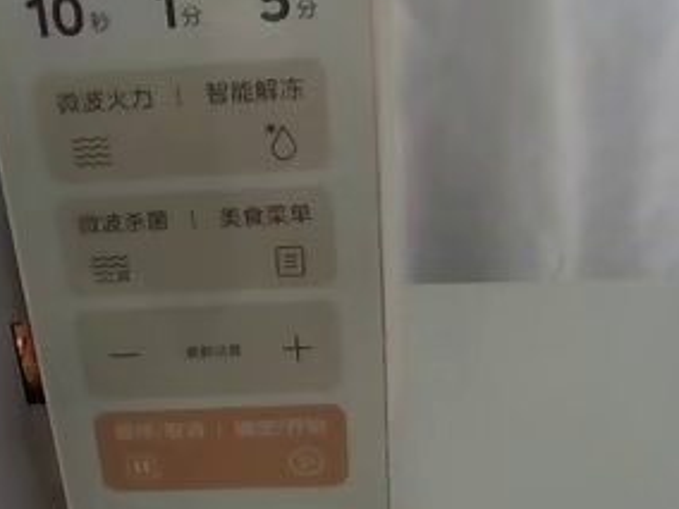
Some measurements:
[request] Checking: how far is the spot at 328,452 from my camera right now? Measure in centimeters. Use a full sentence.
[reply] In this image, the depth of the spot at 328,452 is roughly 22.1 cm.
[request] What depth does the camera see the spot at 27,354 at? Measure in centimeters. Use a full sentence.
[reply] The spot at 27,354 sits 21.7 cm from the camera.
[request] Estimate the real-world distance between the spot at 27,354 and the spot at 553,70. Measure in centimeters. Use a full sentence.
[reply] Going straight from the spot at 27,354 to the spot at 553,70 covers 38.4 cm.
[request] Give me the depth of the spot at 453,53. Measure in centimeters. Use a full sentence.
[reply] The spot at 453,53 appears at a camera distance of 52.4 cm.
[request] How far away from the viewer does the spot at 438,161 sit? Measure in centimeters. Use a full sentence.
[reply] The depth at the spot at 438,161 is 54.8 cm.
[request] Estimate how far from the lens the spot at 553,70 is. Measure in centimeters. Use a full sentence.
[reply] The spot at 553,70 lies at roughly 52.6 cm from the camera.
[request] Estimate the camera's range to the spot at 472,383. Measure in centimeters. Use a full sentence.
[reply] In camera coordinates, the spot at 472,383 has a depth of 40.8 cm.
